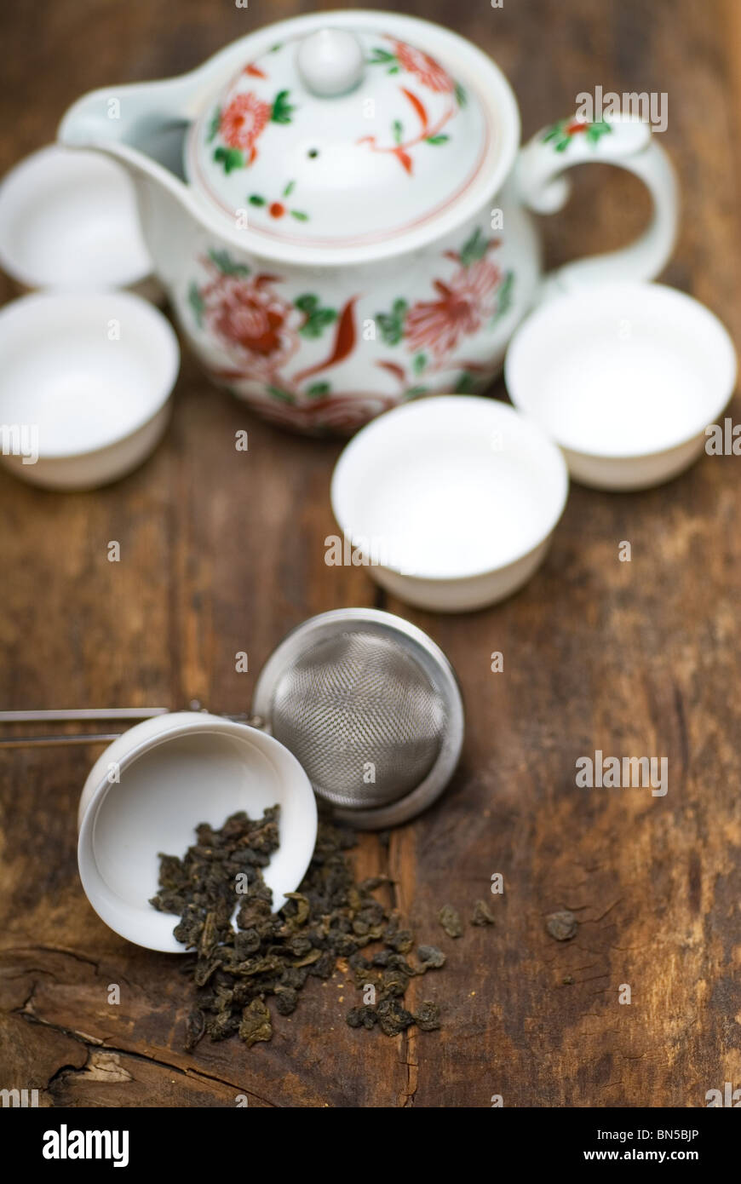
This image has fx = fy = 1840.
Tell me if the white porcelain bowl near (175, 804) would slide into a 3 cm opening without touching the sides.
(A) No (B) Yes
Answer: A
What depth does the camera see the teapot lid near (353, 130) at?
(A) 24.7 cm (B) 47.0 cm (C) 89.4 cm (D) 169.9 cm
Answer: B
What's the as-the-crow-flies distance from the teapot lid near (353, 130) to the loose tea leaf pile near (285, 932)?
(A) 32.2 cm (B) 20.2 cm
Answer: B
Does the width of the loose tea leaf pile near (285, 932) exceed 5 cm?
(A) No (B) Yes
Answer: B
